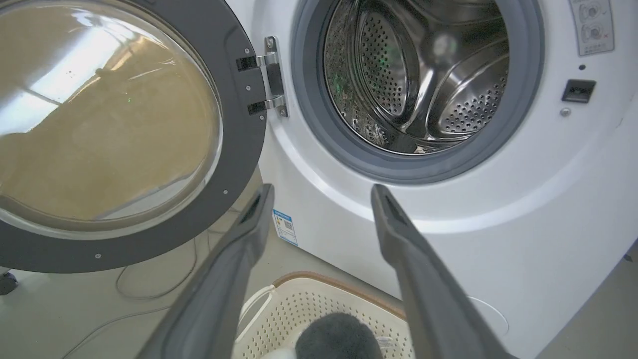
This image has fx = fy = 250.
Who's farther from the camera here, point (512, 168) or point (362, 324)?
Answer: point (362, 324)
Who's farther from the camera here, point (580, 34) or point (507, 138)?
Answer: point (507, 138)
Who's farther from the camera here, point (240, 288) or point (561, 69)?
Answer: point (561, 69)
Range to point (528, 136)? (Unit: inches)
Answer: 10.7
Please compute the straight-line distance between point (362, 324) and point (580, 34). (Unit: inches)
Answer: 17.9
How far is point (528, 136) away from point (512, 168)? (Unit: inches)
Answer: 1.7
